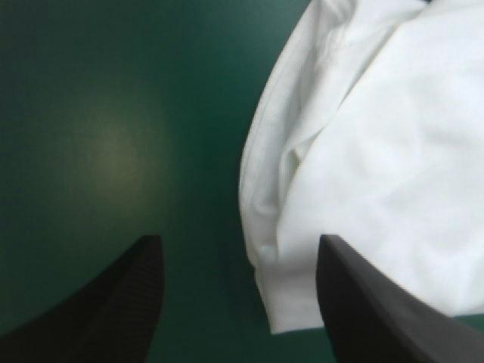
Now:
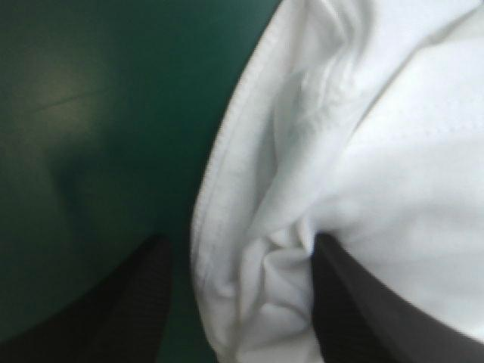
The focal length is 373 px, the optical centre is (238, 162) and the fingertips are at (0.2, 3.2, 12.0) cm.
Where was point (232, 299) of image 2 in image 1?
[266, 217]
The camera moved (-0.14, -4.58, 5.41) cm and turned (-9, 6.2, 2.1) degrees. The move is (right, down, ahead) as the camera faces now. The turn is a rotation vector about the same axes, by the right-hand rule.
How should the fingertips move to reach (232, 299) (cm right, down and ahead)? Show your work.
Match in image 1: (266, 217)
Lens distortion: small
With the camera's turn undone = (266, 217) rotated by (9, -6.2, -2.1) degrees = (226, 158)
Shift in y = 158 - 299 = -141 px
Pixels from centre = 158 - 162 = -4 px
Depth = (focal length * move down - pixels from centre * move ahead) / shift = (373 * (-4.58) - (-4) * 5.41) / (-141) = (-1708.34 - (-21.64)) / (-141) = -1686.7 / (-141) = 12.0 cm
Right of the camera = (x - centre x) * depth / focal length = (232 - 238) * 12.0 / 373 = -0.2 cm
Down from the camera = (y - centre y) * depth / focal length = (299 - 162) * 12.0 / 373 = 4.4 cm
Offset = (right, down, depth) - fingertips = (-0.2, 4.4, 12.0) - (0.2, 3.2, 12.0) = (-0.4, 1.2, 0.0) cm
Between the fingers? maybe
